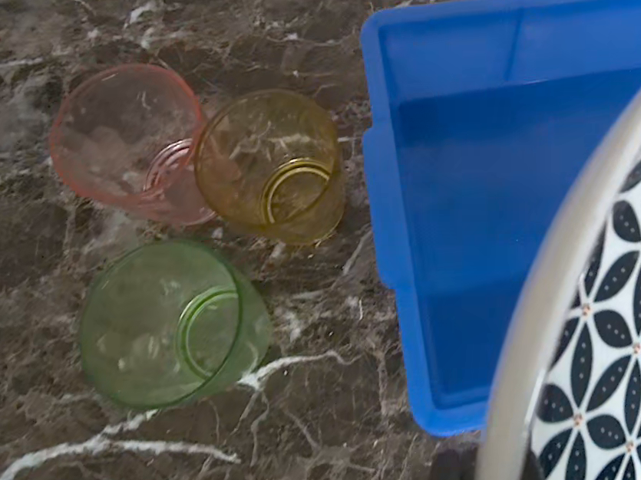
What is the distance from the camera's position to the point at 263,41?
456 millimetres

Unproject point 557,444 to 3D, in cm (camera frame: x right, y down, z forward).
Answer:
(5.5, 4.6, 11.6)

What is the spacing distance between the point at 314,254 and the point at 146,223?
0.412 ft

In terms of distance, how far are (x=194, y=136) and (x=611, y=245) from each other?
0.902 ft

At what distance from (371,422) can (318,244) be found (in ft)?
0.408

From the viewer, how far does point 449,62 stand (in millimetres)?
366

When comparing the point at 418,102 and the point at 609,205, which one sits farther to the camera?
the point at 418,102

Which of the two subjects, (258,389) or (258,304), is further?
(258,389)

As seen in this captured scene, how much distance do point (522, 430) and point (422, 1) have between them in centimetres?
43.2

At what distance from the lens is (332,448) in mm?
371

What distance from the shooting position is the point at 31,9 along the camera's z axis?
0.504 m

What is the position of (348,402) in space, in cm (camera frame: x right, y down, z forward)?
(2.2, 10.3, 37.5)

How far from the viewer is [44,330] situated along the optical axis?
0.433 m

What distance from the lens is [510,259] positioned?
0.365 m

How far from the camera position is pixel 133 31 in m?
0.482

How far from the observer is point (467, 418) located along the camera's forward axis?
26.4cm

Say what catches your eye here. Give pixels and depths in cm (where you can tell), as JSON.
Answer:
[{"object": "bin", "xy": [388, 113], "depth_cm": 31.1}, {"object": "pink tumbler", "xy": [120, 149]}]

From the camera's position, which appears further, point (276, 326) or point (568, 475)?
point (276, 326)
